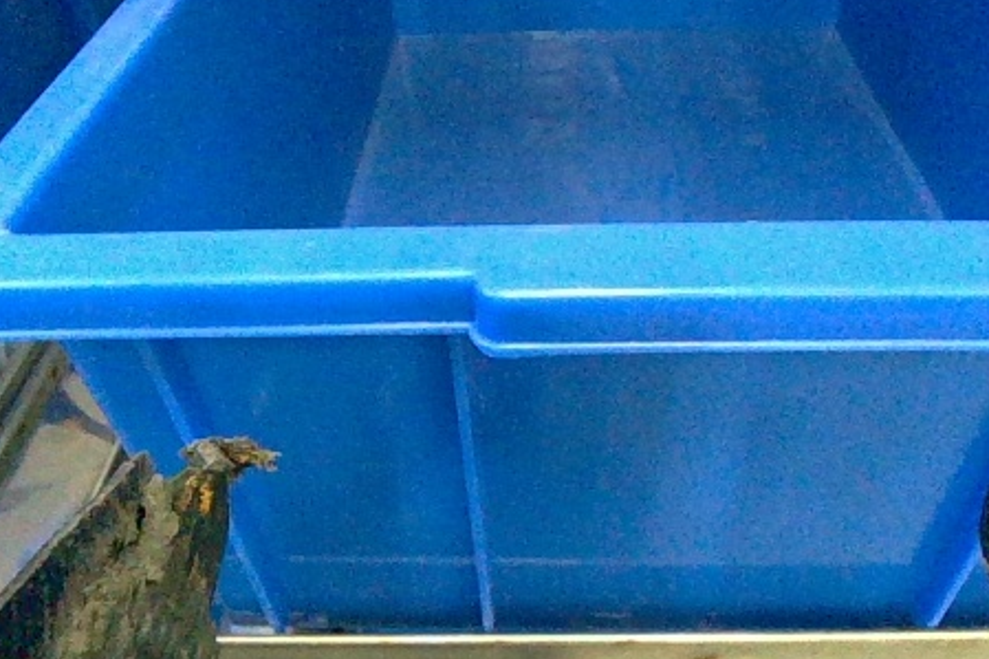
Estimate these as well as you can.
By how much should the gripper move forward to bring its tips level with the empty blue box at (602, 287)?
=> 6.1cm along the approach axis.
